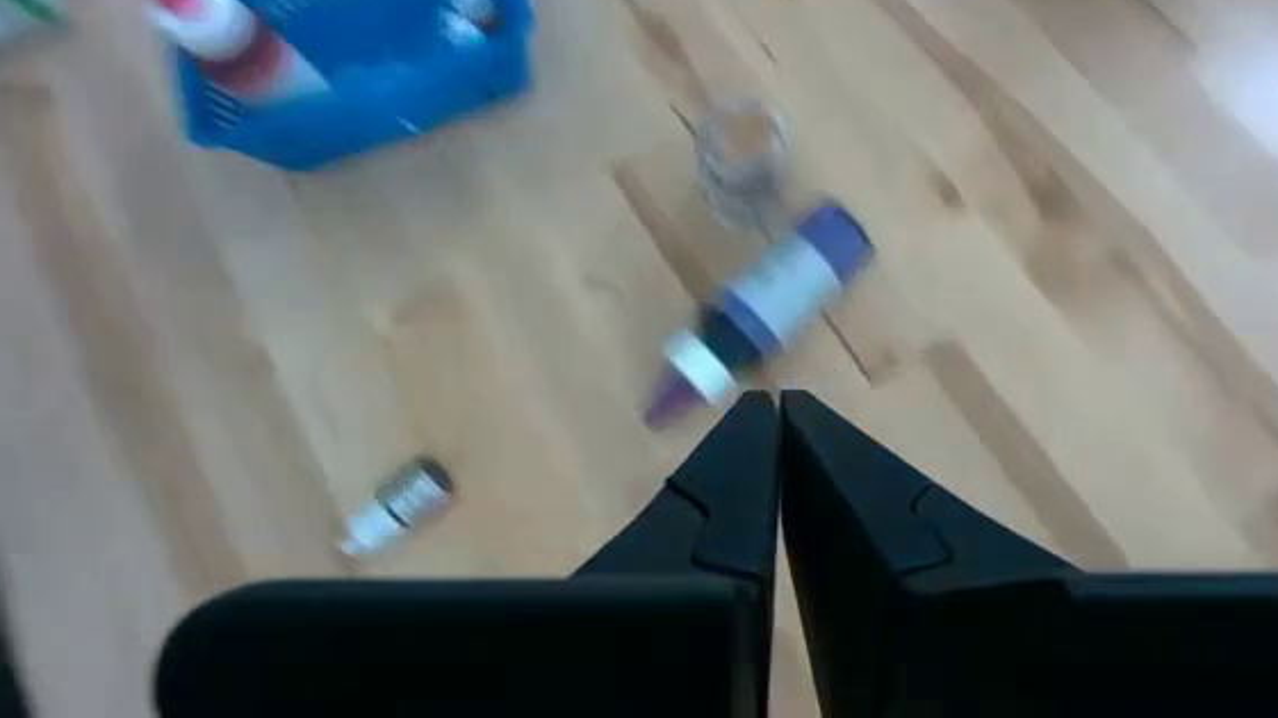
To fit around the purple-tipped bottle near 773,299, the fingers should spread 34 millimetres.
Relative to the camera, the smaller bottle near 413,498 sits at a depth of 300 millimetres.
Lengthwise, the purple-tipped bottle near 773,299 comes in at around 119 millimetres.
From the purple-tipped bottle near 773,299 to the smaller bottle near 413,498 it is 168 millimetres.
